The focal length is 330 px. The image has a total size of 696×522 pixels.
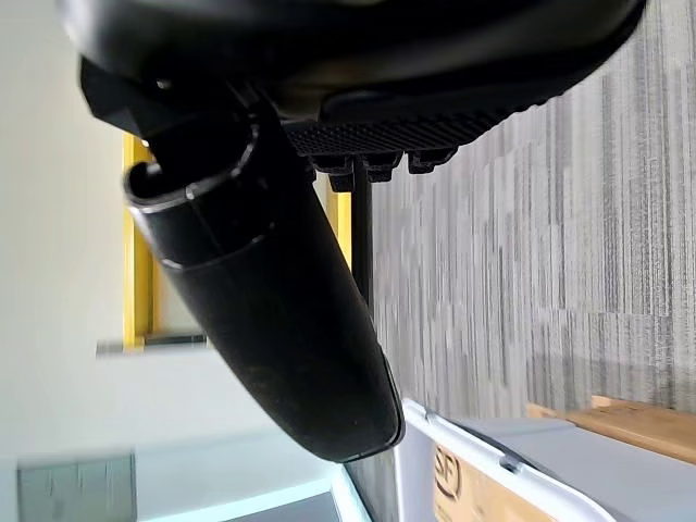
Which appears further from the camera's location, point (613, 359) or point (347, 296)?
point (613, 359)

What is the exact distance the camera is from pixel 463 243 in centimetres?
120.0

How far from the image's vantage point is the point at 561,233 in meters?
0.815

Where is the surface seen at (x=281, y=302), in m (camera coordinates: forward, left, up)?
(0.064, 0.013, -0.006)

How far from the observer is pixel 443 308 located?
131.9 cm

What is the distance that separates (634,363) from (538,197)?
0.451 m

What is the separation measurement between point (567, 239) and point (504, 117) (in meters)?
0.901

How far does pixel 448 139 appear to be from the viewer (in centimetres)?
7.1

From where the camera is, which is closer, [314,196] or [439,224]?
[314,196]

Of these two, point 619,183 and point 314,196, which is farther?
point 619,183

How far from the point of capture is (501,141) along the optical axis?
3.359 ft

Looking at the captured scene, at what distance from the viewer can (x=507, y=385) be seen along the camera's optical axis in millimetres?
981

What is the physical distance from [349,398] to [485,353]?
3.689 ft

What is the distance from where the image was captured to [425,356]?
1.448 meters

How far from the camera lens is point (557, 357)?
0.824 metres

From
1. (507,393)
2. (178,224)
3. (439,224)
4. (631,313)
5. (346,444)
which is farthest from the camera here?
(439,224)

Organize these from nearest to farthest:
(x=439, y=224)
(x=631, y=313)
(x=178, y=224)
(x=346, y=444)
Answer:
(x=178, y=224) < (x=346, y=444) < (x=631, y=313) < (x=439, y=224)

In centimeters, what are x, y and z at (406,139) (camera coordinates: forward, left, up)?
(7.1, -1.3, 2.8)

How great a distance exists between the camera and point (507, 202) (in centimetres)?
99.2

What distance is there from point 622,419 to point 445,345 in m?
0.732

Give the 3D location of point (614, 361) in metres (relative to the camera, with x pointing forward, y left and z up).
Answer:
(0.690, -0.565, -0.191)

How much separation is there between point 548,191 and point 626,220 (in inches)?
8.47

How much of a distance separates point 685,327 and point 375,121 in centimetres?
79.4
